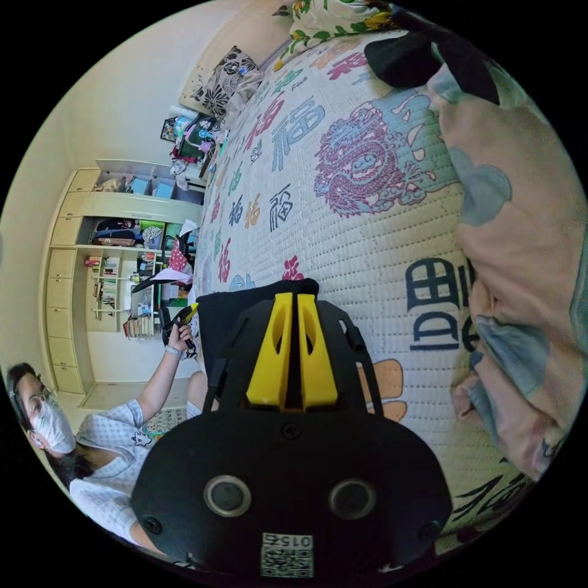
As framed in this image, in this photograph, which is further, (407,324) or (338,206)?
(338,206)

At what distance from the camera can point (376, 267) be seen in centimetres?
13.0

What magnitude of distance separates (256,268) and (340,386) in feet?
0.833

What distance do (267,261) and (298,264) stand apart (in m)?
0.075

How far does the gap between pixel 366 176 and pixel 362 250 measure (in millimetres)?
76

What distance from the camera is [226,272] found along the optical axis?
1.326 ft

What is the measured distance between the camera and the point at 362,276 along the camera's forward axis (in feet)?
0.456

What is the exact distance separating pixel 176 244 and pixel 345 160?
154.4 cm

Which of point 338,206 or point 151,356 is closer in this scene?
point 338,206

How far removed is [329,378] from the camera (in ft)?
0.215

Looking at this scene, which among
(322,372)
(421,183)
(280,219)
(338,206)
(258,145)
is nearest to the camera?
(322,372)

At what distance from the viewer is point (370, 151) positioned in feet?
0.410

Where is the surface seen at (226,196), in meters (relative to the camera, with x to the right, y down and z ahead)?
(-0.219, -0.333, 0.476)

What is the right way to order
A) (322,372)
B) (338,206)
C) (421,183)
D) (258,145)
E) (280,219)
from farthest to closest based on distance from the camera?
(258,145)
(280,219)
(338,206)
(421,183)
(322,372)

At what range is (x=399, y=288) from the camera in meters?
0.117

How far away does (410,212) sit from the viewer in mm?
107

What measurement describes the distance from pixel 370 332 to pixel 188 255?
1621 mm

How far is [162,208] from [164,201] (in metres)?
0.121

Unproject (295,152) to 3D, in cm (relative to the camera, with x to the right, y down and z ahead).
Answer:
(0.1, -22.7, 21.1)

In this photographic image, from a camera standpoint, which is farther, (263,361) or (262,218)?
(262,218)

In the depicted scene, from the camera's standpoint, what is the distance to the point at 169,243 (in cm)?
209.6

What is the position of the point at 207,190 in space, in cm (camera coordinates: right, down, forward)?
(-57.6, -71.9, 92.8)

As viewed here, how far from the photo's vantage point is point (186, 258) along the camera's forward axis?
4.193 feet
